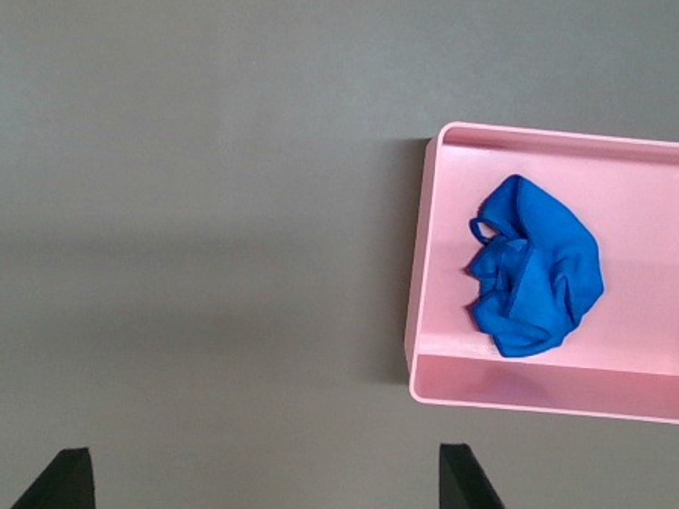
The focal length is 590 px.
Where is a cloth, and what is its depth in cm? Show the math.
Pixel: (538, 270)
Edges: (473, 219), (578, 324)
Size in pixels = sqrt((578 - 473)**2 + (324 - 219)**2) = 148 px
True size ~ 14.6 cm
Depth = focal length * true size / size in pixels = 590 * 14.6 / 148 = 58.2 cm
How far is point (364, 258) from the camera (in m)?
0.598
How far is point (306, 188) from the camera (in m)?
0.588
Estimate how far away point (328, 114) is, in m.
0.576
